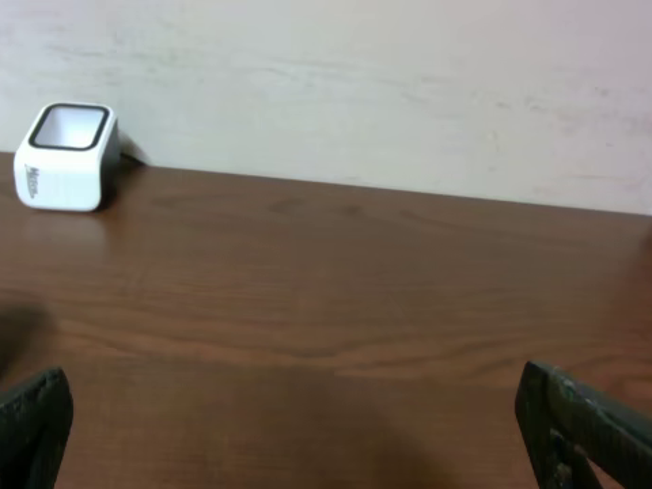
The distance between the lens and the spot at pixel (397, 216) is 22.2 in.
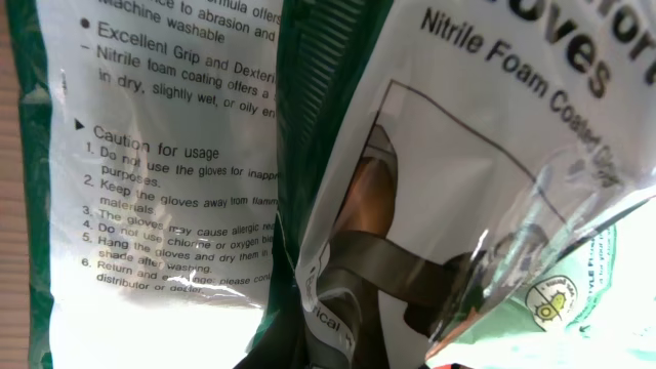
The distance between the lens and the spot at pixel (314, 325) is 2.9 in.
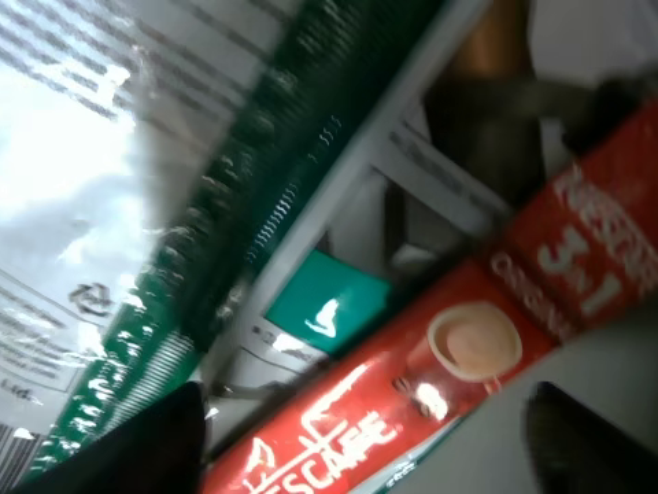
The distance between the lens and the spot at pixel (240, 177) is 3.3 in.
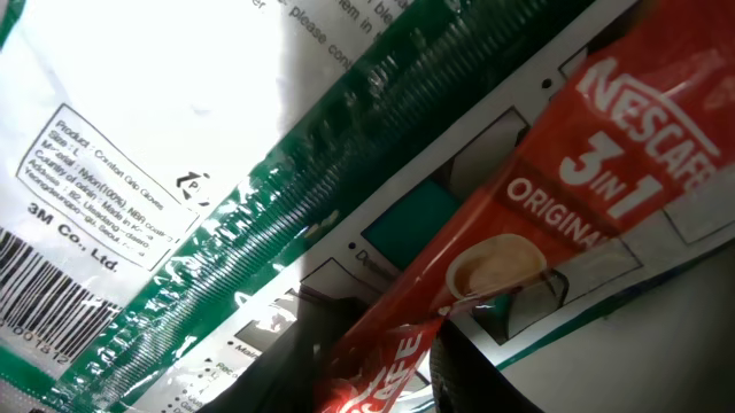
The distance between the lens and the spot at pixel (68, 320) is 3.9 in.
